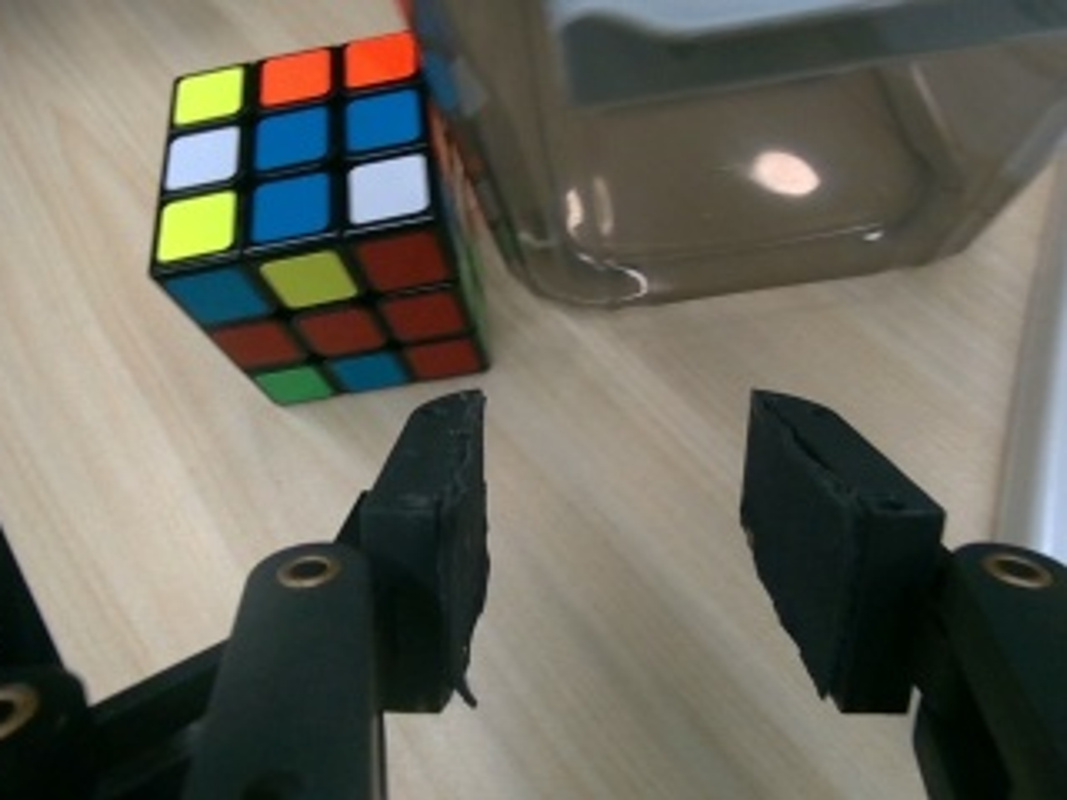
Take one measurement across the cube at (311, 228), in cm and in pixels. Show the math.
Physical size ~ 7.4 cm
Opposite edges: (281, 59), (340, 390)
Size in the image = sqrt((340 - 281)**2 + (390 - 59)**2) = 336 px
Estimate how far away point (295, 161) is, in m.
0.14
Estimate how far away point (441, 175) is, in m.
0.14
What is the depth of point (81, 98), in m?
0.25
